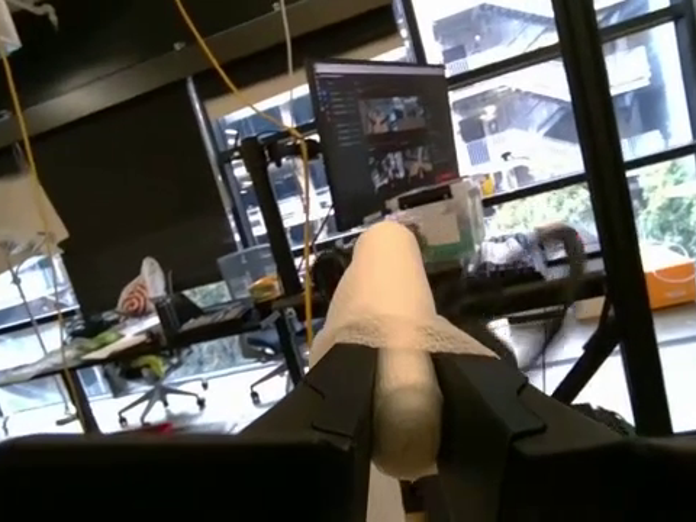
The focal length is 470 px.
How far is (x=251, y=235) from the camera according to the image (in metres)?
3.385

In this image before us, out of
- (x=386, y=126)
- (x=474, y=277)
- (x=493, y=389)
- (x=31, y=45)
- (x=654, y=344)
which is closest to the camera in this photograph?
(x=493, y=389)

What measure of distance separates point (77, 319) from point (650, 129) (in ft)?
14.285

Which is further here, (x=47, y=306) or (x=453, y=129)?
(x=47, y=306)

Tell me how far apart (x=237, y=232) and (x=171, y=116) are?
952mm

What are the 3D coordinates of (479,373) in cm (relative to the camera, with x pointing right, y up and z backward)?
(2.1, -1.8, -7.6)

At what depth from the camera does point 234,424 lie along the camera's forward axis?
2923mm

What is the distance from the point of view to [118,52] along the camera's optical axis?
3336 millimetres

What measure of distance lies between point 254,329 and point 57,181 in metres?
2.534

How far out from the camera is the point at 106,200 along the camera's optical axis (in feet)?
11.549

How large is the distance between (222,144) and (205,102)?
0.320 m

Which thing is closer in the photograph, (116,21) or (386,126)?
(386,126)

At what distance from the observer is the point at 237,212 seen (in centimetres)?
338.0

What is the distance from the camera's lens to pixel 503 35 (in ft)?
9.908

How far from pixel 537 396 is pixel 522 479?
0.016m

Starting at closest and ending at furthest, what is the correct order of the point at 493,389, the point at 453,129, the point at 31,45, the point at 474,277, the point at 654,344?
the point at 493,389 < the point at 654,344 < the point at 474,277 < the point at 453,129 < the point at 31,45

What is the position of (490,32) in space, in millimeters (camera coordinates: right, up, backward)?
(923, 1477, -3030)

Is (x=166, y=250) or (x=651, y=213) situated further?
(x=166, y=250)

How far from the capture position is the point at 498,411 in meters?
0.064

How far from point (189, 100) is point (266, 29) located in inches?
28.70

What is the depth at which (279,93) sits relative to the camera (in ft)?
10.783

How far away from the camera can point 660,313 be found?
272.6cm

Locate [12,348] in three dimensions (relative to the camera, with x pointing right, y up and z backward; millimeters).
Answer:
(-2749, -718, -3791)
